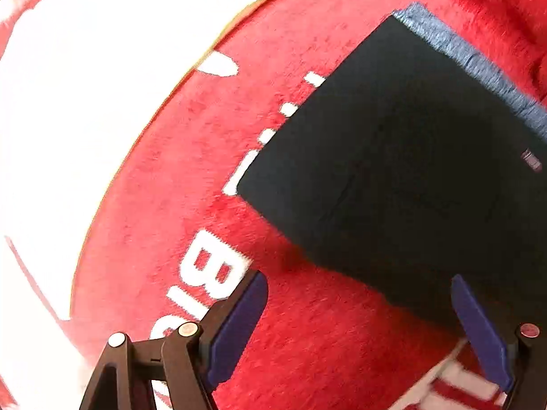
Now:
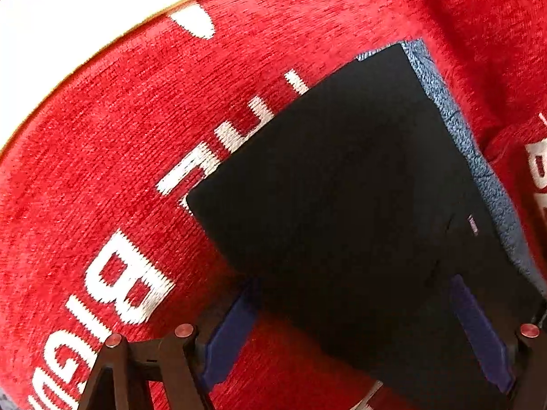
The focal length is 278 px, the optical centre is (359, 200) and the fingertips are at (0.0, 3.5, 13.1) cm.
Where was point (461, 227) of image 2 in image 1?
[518, 165]
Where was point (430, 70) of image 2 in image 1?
[433, 26]
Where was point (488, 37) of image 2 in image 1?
out of view
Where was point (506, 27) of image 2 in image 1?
out of view
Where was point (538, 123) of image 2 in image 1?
out of view
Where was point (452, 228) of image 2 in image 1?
[508, 168]
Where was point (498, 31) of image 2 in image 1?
out of view
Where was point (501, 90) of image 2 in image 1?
[524, 21]
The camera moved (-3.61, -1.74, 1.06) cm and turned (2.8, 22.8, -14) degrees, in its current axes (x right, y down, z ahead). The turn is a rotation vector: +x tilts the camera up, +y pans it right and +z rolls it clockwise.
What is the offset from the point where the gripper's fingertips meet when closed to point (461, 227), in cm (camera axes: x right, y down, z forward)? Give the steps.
In image 1: (518, 165)
Lens distortion: too large to triangulate
Depth ≈ 19.5 cm
Right of the camera ≈ 7.5 cm
Down from the camera ≈ 1.9 cm
From the fingertips = (right, down, depth) − fingertips = (7.5, 1.9, 19.5) − (0.0, 3.5, 13.1) = (7.5, -1.6, 6.4) cm
Between the fingers? no
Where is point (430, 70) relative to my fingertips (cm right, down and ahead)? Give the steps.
In image 1: (433, 26)
Lens distortion: too large to triangulate
Depth ≈ 16.8 cm
Right of the camera ≈ 4.8 cm
Down from the camera ≈ -8.8 cm
From the fingertips = (right, down, depth) − fingertips = (4.8, -8.8, 16.8) − (0.0, 3.5, 13.1) = (4.8, -12.3, 3.7) cm
Between the fingers? no
